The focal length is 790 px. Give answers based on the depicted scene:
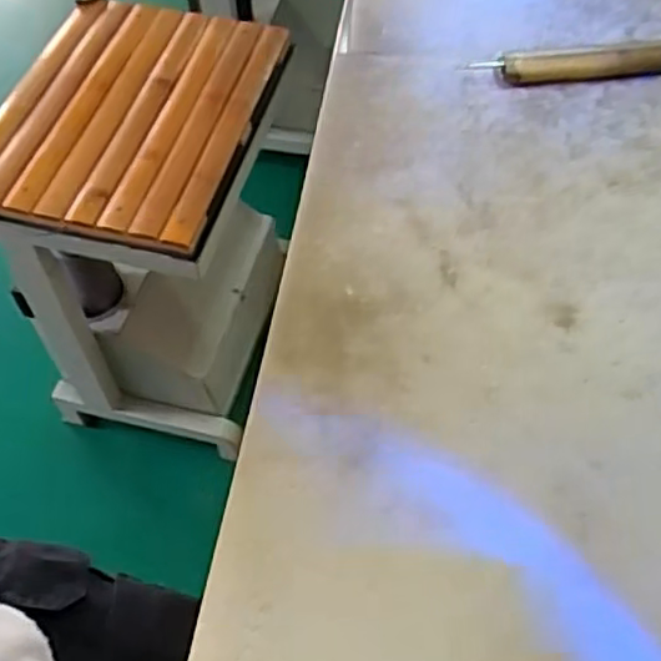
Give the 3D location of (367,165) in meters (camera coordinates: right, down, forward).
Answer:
(0.023, -0.101, 0.491)

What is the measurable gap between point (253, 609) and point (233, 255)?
859 mm

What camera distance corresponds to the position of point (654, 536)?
13.68 inches

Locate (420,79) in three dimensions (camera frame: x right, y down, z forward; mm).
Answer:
(60, -167, 535)

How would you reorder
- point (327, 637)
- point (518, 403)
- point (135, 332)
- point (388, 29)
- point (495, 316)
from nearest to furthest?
point (327, 637)
point (518, 403)
point (495, 316)
point (388, 29)
point (135, 332)

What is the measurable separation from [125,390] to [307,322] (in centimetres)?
76.3

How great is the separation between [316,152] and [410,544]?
262 millimetres

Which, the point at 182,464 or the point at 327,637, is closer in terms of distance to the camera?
the point at 327,637

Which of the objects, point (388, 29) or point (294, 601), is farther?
point (388, 29)

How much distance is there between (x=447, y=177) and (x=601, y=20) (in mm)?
205

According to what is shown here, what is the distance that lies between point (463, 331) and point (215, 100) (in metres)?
0.61

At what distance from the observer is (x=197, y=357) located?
1.08 m

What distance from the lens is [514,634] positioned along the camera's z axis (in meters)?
0.32

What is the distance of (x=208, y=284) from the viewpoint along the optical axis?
3.609 feet

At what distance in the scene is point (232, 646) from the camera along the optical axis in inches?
12.85

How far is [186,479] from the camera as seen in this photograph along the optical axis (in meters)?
1.22

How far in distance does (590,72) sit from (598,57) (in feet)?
0.03

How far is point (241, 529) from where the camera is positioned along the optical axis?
1.151 feet

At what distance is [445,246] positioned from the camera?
0.45 m

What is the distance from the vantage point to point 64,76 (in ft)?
3.19

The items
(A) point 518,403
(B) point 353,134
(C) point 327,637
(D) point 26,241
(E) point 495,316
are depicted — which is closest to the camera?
(C) point 327,637

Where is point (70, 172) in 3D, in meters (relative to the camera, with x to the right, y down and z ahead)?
(-0.285, -0.172, 0.880)

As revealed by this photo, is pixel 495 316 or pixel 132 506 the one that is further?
pixel 132 506
